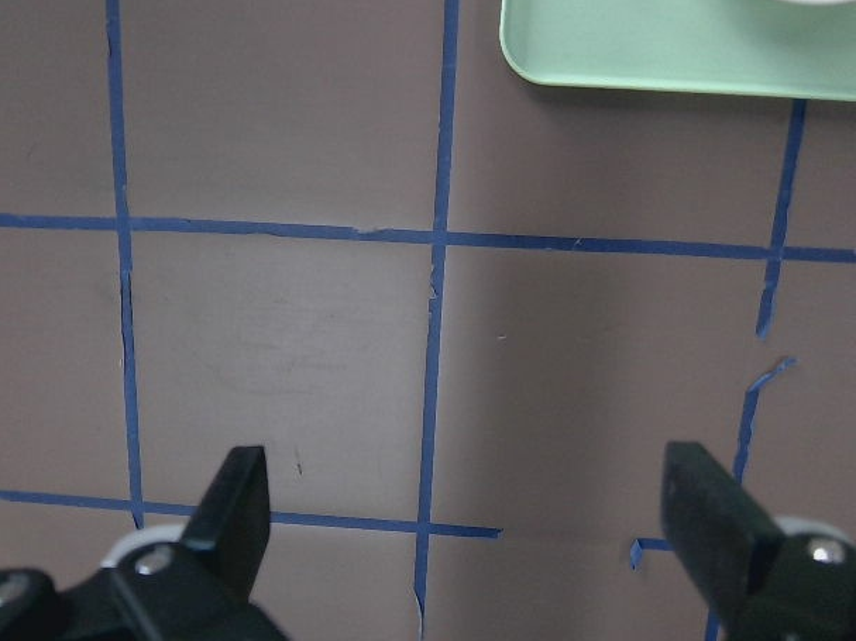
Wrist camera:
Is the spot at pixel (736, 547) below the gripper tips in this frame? Yes.
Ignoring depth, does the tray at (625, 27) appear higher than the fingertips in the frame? Yes.
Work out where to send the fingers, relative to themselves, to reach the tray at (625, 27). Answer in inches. Roughly 4.8 inches to the right, 6.3 inches up and 12.8 inches forward.
